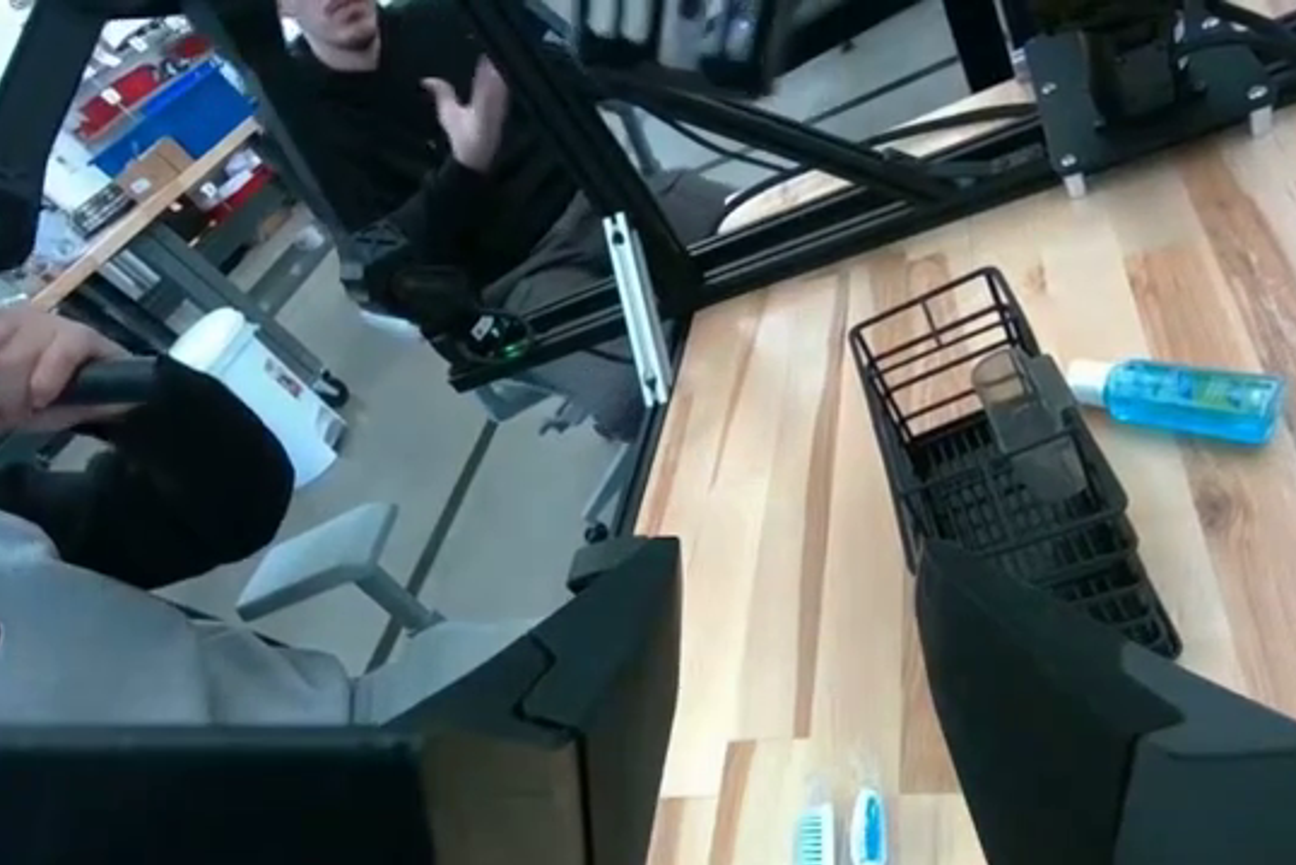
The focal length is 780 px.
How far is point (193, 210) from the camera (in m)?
3.17
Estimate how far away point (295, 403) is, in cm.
273.9
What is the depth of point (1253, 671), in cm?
28.8
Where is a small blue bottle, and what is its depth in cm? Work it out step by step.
Position in the image: (1198, 401)
Opposite edges: (1169, 430), (1177, 365)
Size in pixels = √((1177 − 1169)² + (430 − 365)²) = 65 px
True size ≈ 3.1 cm
Depth = focal length × true size ÷ size in pixels = 780 × 3.1 ÷ 65 = 37.2 cm
